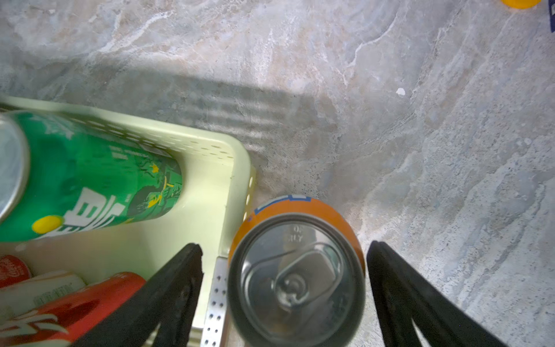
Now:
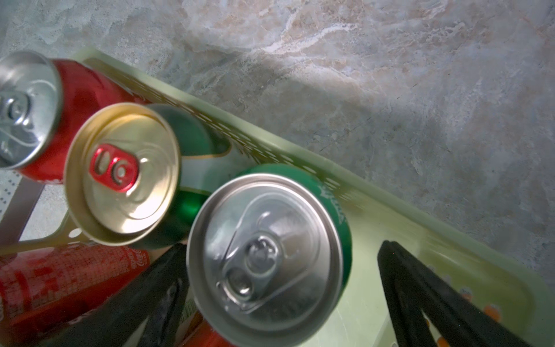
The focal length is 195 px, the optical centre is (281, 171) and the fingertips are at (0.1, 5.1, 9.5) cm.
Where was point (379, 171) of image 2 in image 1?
[215, 122]
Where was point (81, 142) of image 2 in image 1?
out of view
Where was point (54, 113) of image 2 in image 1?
out of view
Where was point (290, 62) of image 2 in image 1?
[124, 55]
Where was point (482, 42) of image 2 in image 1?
[266, 3]
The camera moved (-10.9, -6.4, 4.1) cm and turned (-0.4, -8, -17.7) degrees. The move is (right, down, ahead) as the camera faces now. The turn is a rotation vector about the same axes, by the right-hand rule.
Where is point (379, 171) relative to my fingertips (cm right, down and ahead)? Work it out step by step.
In image 1: (215, 122)
Lens distortion: small
With the camera's turn undone = (215, 122) rotated by (0.4, 8, 17.7) degrees = (261, 109)
Parallax in x = 261 - 379 = -118 px
Pixels from centre = 261 - 281 = -20 px
Depth = (focal length · move right - pixels from centre · move ahead) / parallax = (195 · (-10.9) - (-20) · 4.1) / (-118) = (-2125.5 - (-82)) / (-118) = -2043.5 / (-118) = 17.3 cm
Right of the camera = (x - centre x) · depth / focal length = (379 - 281) · 17.3 / 195 = 8.7 cm
Down from the camera = (y - centre y) · depth / focal length = (171 - 171) · 17.3 / 195 = 0.0 cm
From the fingertips = (right, down, depth) - fingertips = (8.7, 0.0, 17.3) - (0.1, 5.1, 9.5) = (8.6, -5.1, 7.8) cm
Between the fingers? no
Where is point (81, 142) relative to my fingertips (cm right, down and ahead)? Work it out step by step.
In image 1: out of view, so can't triangulate
Estimated depth ≈ 8.2 cm
Right of the camera = (x - centre x) · depth / focal length = (81 - 281) · 8.2 / 195 = -8.4 cm
Down from the camera = (y - centre y) · depth / focal length = (142 - 171) · 8.2 / 195 = -1.2 cm
From the fingertips = (right, down, depth) - fingertips = (-8.4, -1.2, 8.2) - (0.1, 5.1, 9.5) = (-8.5, -6.3, -1.3) cm
Between the fingers? no
